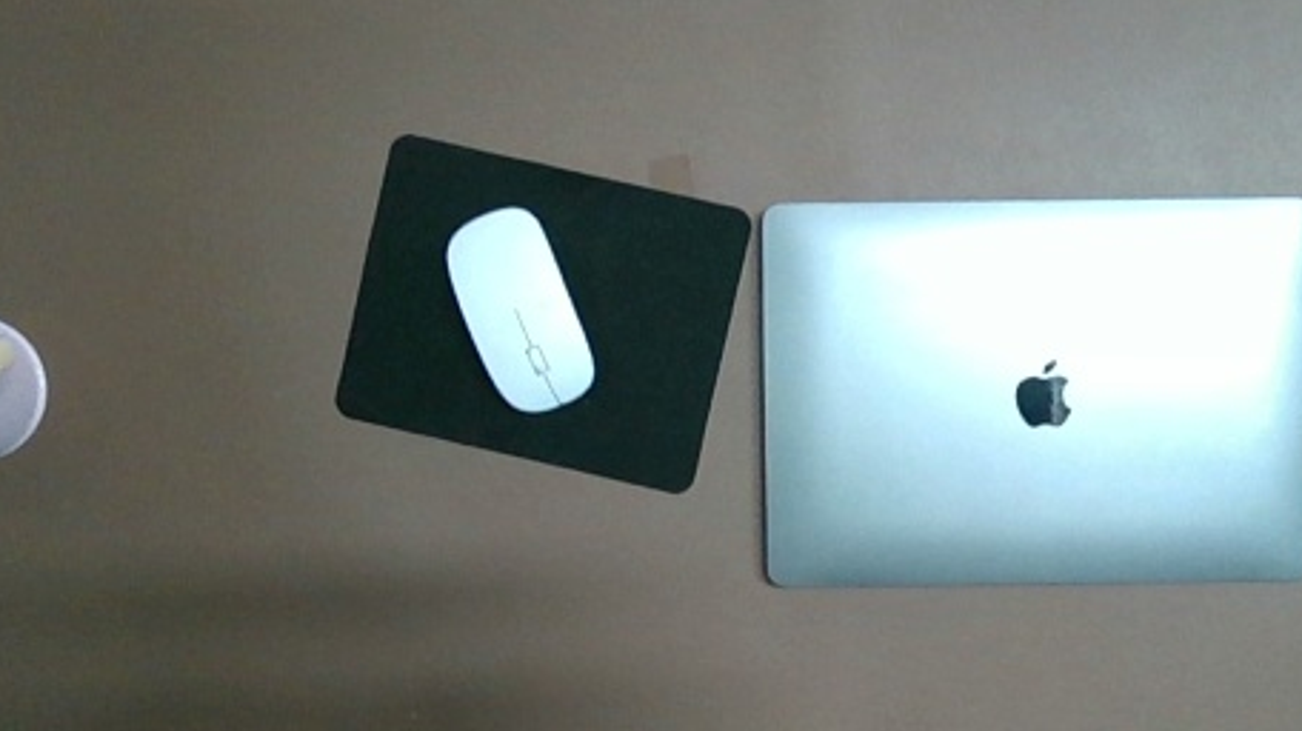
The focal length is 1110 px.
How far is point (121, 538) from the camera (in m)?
0.626
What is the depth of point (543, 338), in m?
0.599
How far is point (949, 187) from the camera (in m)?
0.611
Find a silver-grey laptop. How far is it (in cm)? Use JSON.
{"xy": [1017, 389], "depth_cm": 60.8}
